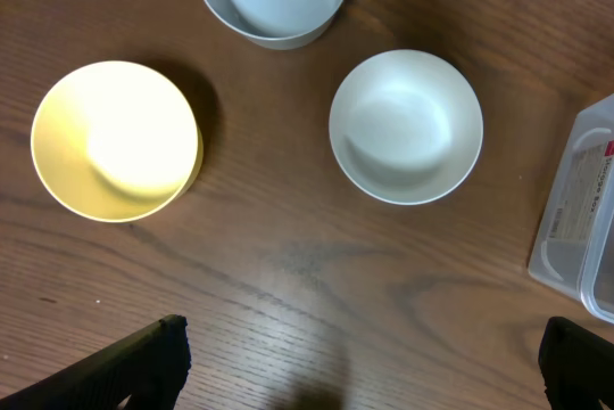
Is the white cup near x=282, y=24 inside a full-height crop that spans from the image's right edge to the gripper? No
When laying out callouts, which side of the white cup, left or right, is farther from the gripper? Left
